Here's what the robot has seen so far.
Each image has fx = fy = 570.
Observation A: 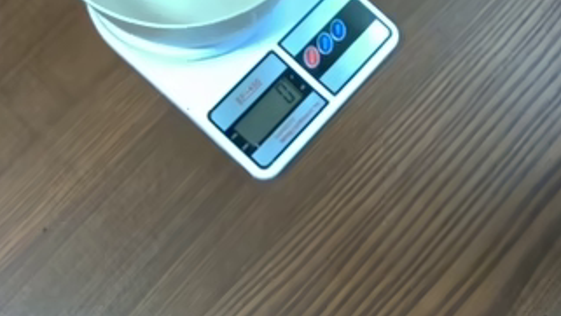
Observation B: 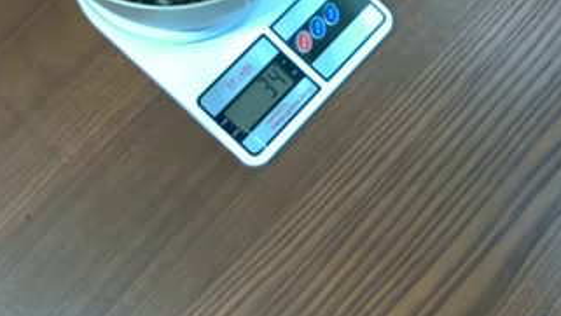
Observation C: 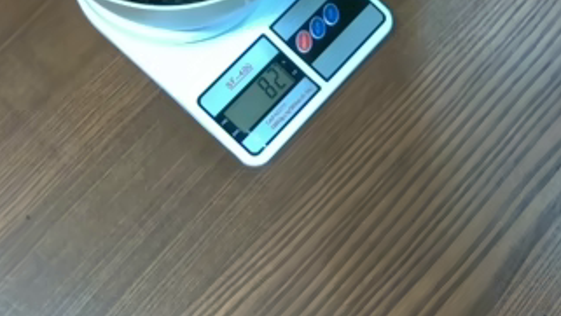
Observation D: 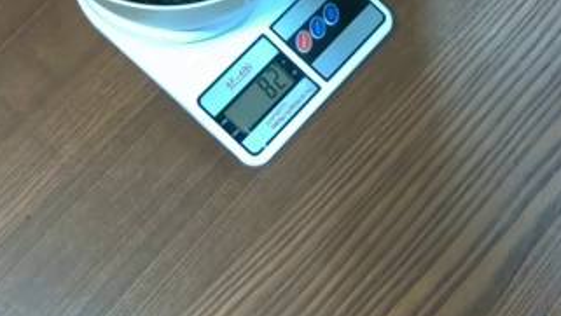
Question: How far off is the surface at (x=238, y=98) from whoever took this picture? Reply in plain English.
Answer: From the viewpoint of this photo, the surface at (x=238, y=98) is 0.376 meters away.

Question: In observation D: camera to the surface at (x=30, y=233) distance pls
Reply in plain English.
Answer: Relative to the camera, the surface at (x=30, y=233) sits at a depth of 0.370 meters.

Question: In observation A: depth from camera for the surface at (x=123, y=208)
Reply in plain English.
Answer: The estimated depth of the surface at (x=123, y=208) from the camera is 0.389 meters.

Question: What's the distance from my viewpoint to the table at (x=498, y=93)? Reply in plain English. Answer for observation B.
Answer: The distance from the camera to the table at (x=498, y=93) is 0.411 meters.

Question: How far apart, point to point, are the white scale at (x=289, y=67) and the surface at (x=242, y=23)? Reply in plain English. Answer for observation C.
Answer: Between the white scale at (x=289, y=67) and the surface at (x=242, y=23), the distance is 0.044 meters.

